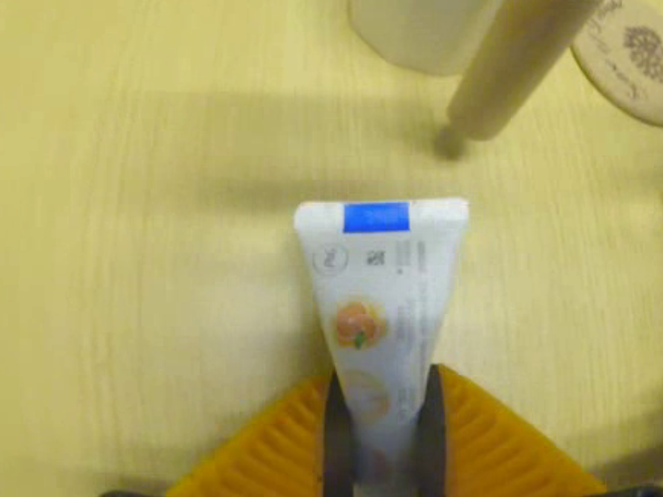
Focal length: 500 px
Question: Range to the toothpaste at x=380, y=291 in inches? Leave out the unit.
Answer: 4.2

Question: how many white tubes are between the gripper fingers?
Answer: One.

Question: How far away from the viewer does the worktop at x=19, y=121 sit in inches? Leave out the unit.
Answer: 7.2

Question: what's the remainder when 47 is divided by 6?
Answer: The remainder is 5, since 6 times 7 is 42.

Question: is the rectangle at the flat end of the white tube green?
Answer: No, it's blue.

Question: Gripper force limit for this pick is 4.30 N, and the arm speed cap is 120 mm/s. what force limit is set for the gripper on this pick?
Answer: The gripper force limit is 4.30 N.

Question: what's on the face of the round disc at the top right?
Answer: A dark flower-like design and some lettering.

